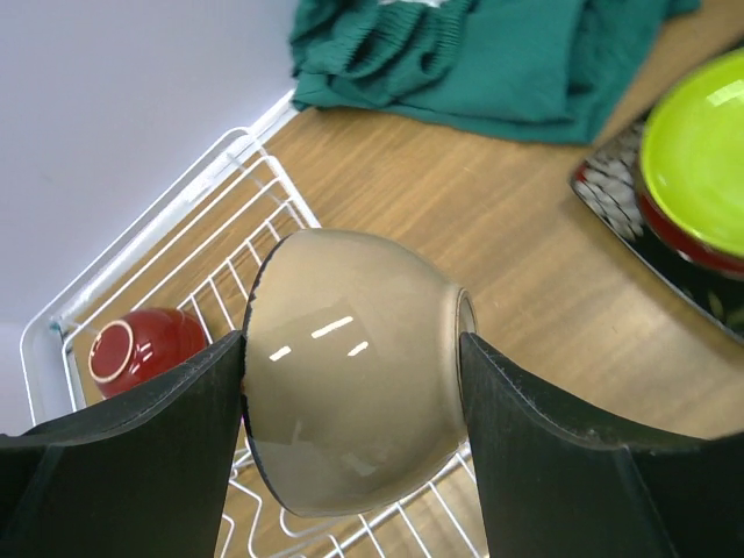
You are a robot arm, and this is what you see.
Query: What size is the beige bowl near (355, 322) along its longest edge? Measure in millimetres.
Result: about 89 millimetres
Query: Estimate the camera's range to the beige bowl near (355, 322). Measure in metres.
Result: about 0.13 metres
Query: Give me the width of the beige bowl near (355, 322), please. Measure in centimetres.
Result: about 6 centimetres
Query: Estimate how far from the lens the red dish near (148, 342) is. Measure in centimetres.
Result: about 43 centimetres
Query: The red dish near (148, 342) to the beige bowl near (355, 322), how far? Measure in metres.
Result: about 0.37 metres
